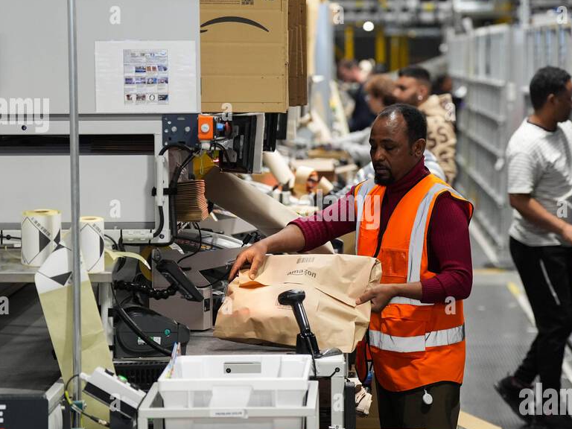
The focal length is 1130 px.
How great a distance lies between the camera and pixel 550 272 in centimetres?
581

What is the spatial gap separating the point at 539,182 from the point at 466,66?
378 inches

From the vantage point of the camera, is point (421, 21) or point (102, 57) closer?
point (102, 57)

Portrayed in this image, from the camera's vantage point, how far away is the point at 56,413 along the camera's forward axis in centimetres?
286

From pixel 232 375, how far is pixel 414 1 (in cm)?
1652

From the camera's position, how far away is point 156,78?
10.9ft

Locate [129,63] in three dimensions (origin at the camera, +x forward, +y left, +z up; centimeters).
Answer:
(330, 45, 44)

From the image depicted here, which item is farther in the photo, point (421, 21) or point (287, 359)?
point (421, 21)

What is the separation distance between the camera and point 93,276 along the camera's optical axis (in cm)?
306

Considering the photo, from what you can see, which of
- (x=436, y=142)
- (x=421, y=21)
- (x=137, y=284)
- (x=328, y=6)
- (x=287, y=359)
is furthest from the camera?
(x=421, y=21)

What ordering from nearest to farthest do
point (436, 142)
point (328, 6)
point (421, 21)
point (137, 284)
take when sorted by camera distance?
point (137, 284) → point (436, 142) → point (328, 6) → point (421, 21)

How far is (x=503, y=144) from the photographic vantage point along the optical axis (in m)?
10.5

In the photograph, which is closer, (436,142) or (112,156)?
(112,156)

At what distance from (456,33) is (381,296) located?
1566cm

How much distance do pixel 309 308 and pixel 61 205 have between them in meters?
0.79

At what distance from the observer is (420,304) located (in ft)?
11.9

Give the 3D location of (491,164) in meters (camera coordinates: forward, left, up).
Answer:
(12.16, -2.23, 0.55)

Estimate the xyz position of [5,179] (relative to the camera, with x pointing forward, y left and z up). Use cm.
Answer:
(335, 82, 10)

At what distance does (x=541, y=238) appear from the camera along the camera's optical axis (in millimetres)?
5771

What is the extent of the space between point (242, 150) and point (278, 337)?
108 centimetres

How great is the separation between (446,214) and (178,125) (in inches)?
35.5

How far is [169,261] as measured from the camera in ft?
11.7

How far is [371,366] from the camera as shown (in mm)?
3843
